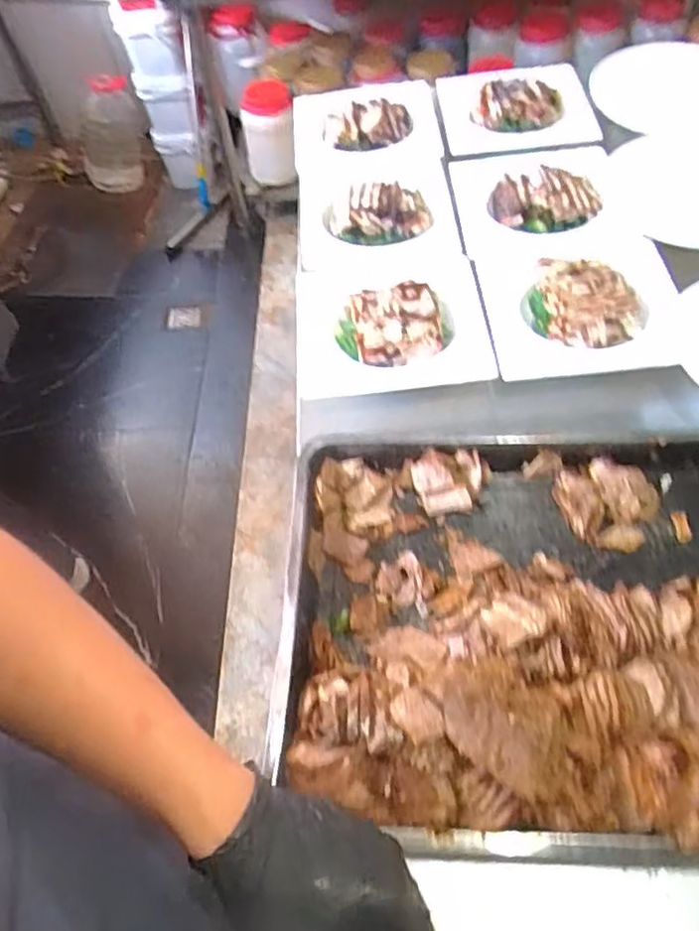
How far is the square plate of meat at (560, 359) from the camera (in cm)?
81.3
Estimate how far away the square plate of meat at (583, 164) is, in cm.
95.1
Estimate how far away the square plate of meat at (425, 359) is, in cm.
81.4
